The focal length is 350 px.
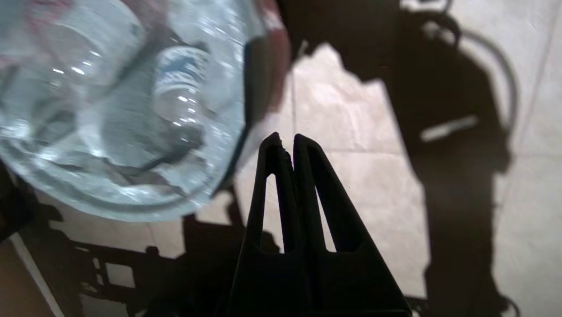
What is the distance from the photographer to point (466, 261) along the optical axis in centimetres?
58.1

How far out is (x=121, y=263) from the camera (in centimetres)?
76.5

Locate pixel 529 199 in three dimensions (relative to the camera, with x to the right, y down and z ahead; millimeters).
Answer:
(356, 59, 508)

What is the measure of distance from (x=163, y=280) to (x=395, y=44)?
0.67 metres

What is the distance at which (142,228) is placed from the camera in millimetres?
695

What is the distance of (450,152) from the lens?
49.9 cm

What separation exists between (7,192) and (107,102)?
0.60m

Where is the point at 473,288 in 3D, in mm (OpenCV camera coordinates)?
(332, 225, 606)

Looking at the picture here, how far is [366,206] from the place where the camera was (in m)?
0.57

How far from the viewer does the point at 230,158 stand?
247 mm

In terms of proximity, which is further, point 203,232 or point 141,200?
point 203,232

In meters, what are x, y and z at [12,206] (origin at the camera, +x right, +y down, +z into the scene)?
(-0.589, 0.104, 0.717)

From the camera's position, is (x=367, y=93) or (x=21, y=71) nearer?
(x=21, y=71)

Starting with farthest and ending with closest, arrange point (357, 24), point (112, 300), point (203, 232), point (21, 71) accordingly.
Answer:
point (112, 300), point (203, 232), point (357, 24), point (21, 71)

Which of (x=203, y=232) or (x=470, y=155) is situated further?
(x=203, y=232)

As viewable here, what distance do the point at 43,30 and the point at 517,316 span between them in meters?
0.80

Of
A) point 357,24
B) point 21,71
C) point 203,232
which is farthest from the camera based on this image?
point 203,232

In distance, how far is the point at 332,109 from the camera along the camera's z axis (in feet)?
1.65

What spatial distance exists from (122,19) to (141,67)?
44 millimetres

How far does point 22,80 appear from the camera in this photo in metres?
0.28

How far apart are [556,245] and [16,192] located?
102.3 centimetres

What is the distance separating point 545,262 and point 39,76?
71.7 centimetres

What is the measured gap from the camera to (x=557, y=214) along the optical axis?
511 mm
